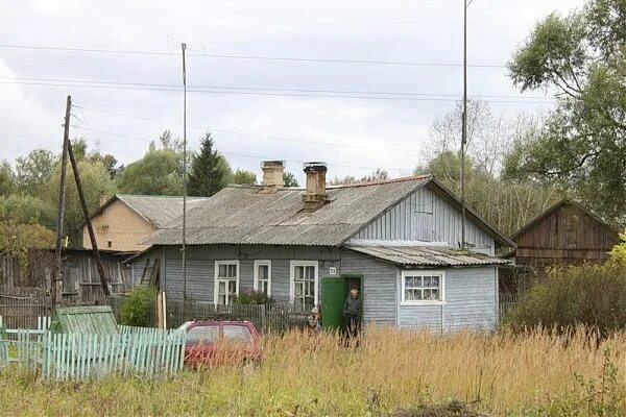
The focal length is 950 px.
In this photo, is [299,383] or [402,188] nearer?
[299,383]

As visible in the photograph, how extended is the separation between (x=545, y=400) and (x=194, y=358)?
19.7 feet

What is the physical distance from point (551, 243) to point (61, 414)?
31.9 meters

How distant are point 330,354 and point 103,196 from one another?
163ft

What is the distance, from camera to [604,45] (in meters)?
34.5

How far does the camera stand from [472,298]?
2658 centimetres

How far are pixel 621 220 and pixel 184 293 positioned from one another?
57.6ft

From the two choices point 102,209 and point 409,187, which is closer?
point 409,187

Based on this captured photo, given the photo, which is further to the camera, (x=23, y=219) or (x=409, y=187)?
(x=23, y=219)

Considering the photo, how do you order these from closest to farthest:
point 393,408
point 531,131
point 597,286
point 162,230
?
point 393,408
point 597,286
point 162,230
point 531,131

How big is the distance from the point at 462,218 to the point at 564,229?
12.8 m

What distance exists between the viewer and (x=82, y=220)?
6600 cm

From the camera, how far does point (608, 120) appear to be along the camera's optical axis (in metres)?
31.8

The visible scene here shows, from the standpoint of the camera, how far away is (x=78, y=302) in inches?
1139

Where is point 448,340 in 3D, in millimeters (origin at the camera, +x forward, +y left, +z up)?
(13500, -1926, -1881)

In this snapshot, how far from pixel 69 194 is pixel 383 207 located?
44702mm

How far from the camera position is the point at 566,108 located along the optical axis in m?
33.6

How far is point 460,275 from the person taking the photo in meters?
26.2

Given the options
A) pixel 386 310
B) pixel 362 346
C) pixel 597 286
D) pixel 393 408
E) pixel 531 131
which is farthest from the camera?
pixel 531 131

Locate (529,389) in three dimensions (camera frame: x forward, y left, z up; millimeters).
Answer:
(11281, -2579, -2156)

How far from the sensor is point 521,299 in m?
19.0

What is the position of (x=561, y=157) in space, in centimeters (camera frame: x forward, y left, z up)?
(3341, -878, 178)

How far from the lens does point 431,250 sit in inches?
1080
